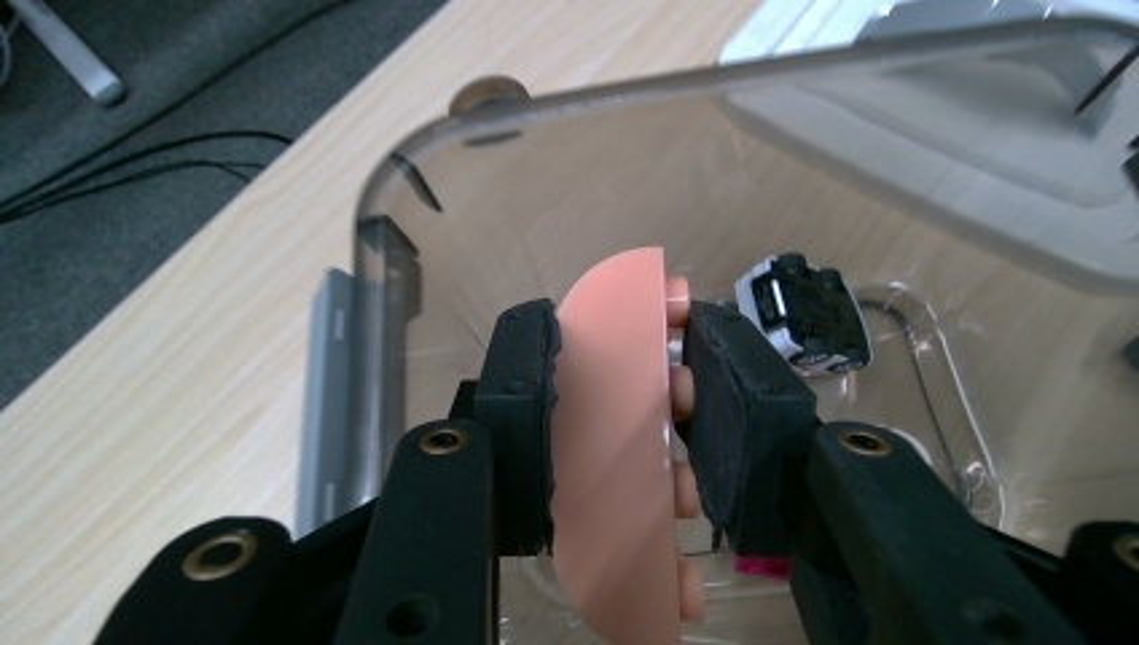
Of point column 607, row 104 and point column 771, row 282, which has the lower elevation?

Point column 771, row 282.

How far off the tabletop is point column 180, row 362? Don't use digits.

Zero inches.

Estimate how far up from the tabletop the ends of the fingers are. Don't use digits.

Six inches.

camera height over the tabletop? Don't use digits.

Ten inches.

